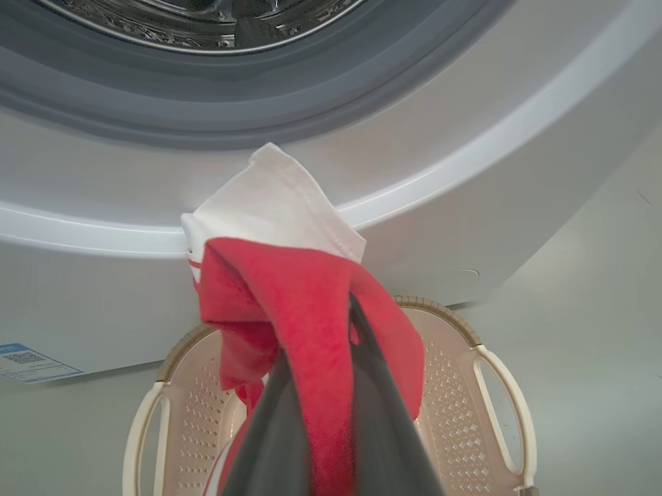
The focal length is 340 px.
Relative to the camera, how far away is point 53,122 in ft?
0.47

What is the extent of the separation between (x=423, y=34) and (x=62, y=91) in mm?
156

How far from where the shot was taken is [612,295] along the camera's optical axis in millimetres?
476

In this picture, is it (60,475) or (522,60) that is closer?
(522,60)

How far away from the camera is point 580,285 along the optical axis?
1.574 feet

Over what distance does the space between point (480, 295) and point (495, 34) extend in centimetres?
33.2

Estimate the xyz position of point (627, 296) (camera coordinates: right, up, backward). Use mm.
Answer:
(417, -69, -477)

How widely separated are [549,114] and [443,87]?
6.5cm

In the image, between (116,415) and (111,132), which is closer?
(111,132)

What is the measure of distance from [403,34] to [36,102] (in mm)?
159

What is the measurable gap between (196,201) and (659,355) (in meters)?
0.57

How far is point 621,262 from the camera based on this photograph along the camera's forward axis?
51.1 centimetres

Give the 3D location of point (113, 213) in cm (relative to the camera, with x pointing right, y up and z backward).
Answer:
(-12.6, 2.0, -19.3)

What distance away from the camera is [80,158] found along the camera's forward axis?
6.39 inches

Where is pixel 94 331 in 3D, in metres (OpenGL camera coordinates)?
(-0.188, -0.067, -0.266)

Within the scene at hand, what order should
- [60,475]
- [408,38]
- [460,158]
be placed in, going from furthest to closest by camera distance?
[60,475] → [460,158] → [408,38]

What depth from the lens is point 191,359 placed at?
0.27 m

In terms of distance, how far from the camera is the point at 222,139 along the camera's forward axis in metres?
0.17

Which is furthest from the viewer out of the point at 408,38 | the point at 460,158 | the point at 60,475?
the point at 60,475

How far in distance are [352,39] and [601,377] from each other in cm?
47.4

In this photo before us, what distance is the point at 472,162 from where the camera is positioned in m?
0.21

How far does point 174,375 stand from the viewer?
263mm
